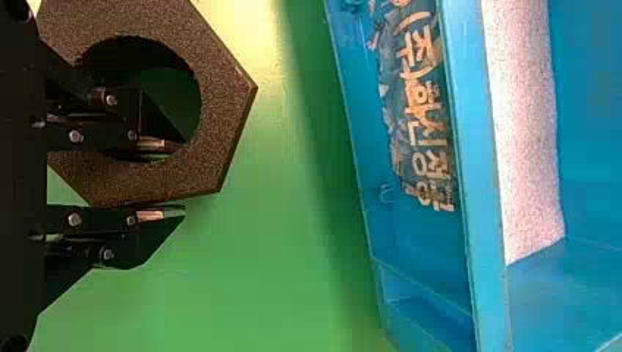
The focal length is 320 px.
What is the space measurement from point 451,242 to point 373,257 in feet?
0.22

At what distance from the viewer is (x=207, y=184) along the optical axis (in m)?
0.14

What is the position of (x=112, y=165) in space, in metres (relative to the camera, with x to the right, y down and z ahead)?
(-0.085, -0.006, 0.133)

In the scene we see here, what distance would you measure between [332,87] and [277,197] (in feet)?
0.28

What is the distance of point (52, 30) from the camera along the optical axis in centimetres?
12.4

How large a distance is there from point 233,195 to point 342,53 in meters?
0.12

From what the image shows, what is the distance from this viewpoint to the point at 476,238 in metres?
0.14

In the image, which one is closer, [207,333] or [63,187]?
[63,187]

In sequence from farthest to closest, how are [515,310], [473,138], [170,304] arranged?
[515,310]
[170,304]
[473,138]

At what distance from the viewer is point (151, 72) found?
0.602ft

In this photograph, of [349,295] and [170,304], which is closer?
[170,304]

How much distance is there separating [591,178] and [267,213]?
0.934ft

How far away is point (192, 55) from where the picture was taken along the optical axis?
12.9 cm

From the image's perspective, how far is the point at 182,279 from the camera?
20.3 cm

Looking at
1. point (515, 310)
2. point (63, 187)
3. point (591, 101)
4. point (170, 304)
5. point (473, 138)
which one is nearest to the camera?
point (473, 138)

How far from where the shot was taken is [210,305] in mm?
210

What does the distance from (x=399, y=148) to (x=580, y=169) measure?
8.02 inches

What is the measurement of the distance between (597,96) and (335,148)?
226 mm

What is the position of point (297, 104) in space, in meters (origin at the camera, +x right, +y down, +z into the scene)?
(-0.011, -0.051, 0.216)

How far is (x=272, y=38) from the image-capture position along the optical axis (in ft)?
0.68

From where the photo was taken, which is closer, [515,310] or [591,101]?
[515,310]

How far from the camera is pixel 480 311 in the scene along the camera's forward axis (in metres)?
0.15

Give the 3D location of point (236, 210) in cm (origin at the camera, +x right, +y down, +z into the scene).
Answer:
(-5.0, 2.1, 21.0)
